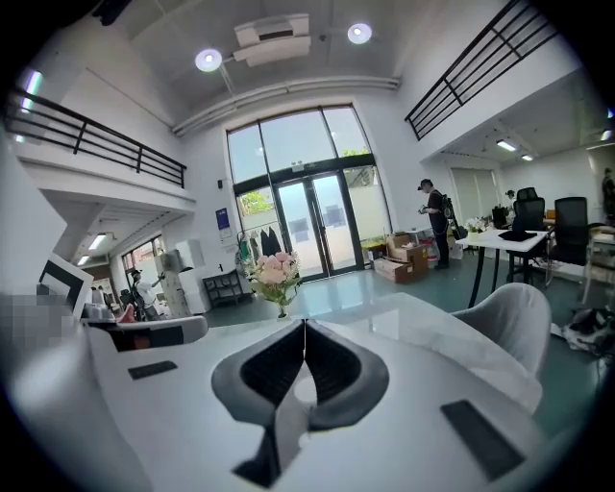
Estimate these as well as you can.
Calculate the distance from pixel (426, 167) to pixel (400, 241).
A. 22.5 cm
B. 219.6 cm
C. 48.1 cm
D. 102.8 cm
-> B
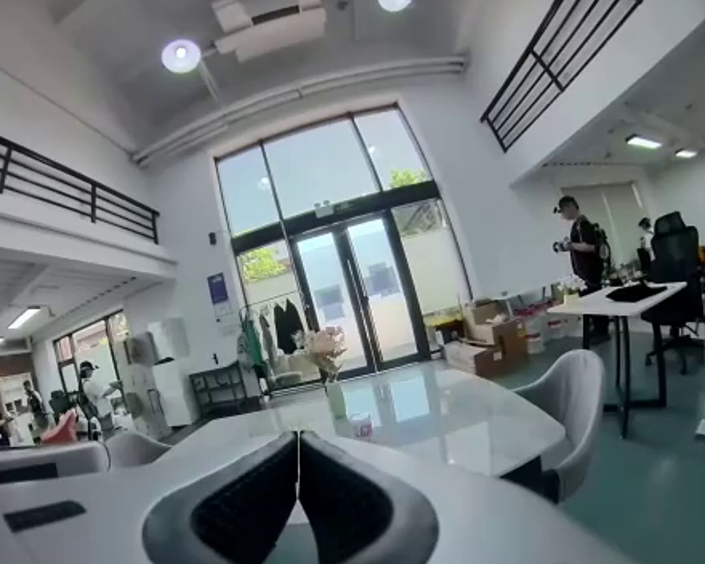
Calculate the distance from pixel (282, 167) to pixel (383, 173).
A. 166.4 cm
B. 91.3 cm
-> A
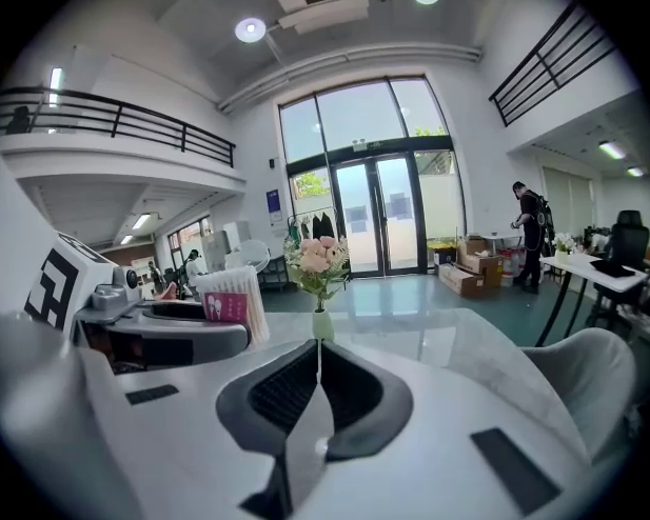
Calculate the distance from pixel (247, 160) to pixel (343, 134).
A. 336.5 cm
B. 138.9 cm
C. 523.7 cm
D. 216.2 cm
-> D
